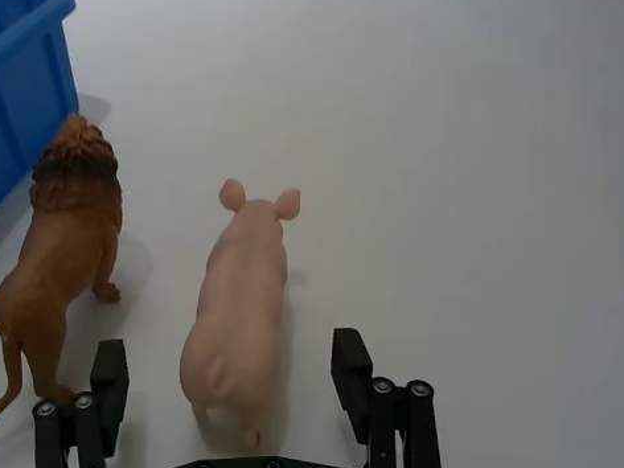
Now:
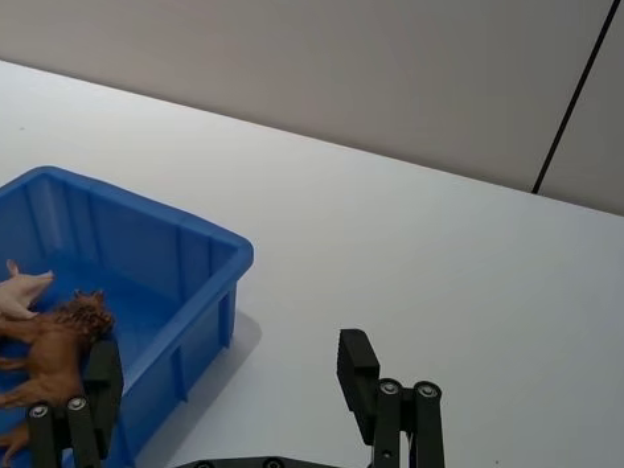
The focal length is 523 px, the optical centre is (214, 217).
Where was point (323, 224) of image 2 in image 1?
[173, 14]
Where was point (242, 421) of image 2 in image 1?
hidden
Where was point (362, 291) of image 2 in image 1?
[216, 61]
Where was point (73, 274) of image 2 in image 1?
out of view
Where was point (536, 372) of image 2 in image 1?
[386, 96]
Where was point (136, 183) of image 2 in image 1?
out of view
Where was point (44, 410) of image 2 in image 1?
on the gripper
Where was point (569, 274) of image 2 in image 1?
[415, 21]
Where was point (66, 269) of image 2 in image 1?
out of view
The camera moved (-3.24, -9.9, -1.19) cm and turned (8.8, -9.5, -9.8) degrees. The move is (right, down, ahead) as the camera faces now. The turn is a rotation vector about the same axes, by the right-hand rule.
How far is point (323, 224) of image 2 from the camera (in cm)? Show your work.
Match in image 1: (173, 14)
Lens distortion: small
Without the rotation = (173, 14) rotated by (-8.8, 9.5, 9.8) degrees = (287, 104)
Parallax in y = 104 - 224 = -120 px
Pixels from centre = 104 - 217 = -113 px
Depth = (focal length · move down - pixels from centre · move ahead) / parallax = (523 · (-9.9) - (-113) · (-1.19)) / (-120) = (-5177.7 - 134.47) / (-120) = -5312.17 / (-120) = 44.3 cm
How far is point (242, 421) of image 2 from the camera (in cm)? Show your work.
Match in image 1: hidden, so can't triangulate
Depth ≈ 29.4 cm
